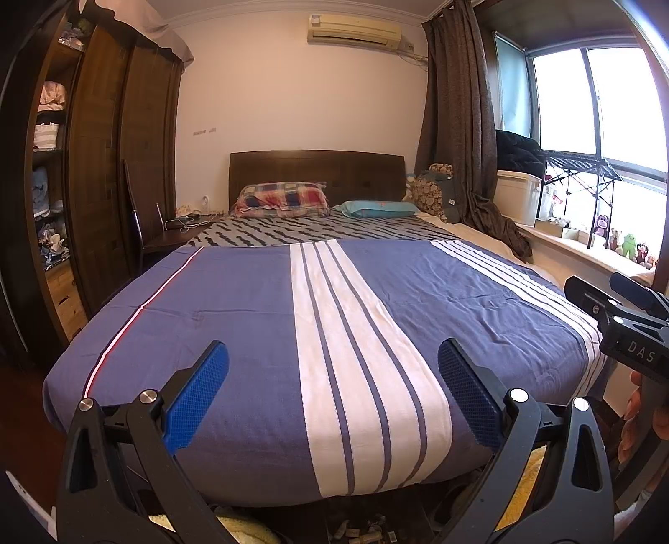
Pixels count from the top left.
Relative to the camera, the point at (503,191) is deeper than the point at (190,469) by 114 centimetres.
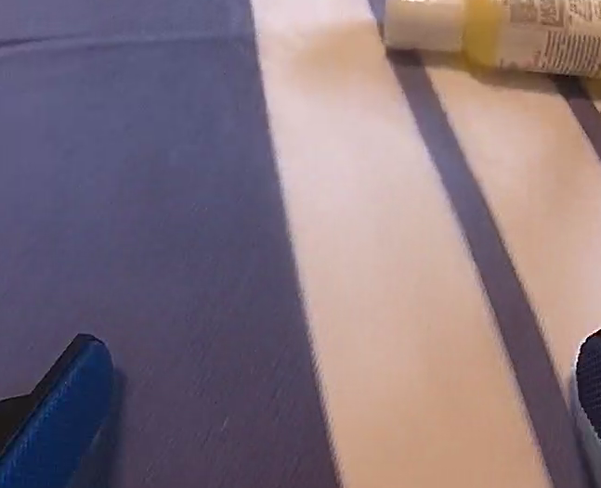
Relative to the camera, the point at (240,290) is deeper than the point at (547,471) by 3 centimetres.
